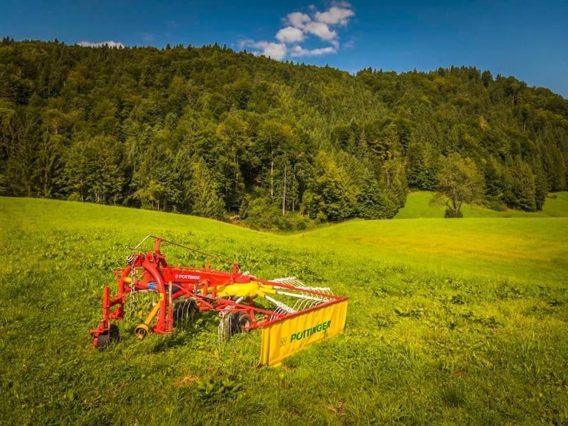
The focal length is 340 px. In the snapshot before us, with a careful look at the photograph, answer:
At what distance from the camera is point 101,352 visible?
837cm

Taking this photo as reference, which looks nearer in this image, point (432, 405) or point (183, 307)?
point (432, 405)

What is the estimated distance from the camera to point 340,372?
776 centimetres

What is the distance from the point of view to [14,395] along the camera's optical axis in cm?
647

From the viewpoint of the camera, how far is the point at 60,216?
36.0 m

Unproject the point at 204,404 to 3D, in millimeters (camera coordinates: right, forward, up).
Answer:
(-1476, 6464, -3566)

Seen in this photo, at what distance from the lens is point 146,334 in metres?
9.08

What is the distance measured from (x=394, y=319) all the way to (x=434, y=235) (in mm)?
39947

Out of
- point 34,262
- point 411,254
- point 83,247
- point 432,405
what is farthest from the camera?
point 411,254

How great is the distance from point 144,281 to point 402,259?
25.0 m

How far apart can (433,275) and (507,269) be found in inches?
543

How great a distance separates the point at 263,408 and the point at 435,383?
3.74 meters

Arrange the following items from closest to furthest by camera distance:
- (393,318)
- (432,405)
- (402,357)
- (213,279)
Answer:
(432,405) → (402,357) → (213,279) → (393,318)

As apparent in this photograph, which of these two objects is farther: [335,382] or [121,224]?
[121,224]

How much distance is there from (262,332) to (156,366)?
2.66 m

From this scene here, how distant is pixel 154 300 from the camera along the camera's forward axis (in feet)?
41.0

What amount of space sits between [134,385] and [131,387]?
0.10 meters

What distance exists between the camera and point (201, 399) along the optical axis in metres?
6.58

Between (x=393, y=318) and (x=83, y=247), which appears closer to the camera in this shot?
(x=393, y=318)

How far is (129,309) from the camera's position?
1198 centimetres

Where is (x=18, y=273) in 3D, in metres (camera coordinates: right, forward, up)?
(-10.42, 13.96, -2.39)

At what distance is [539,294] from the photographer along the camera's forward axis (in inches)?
674

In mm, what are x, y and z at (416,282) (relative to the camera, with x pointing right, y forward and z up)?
(7464, 19103, -3916)
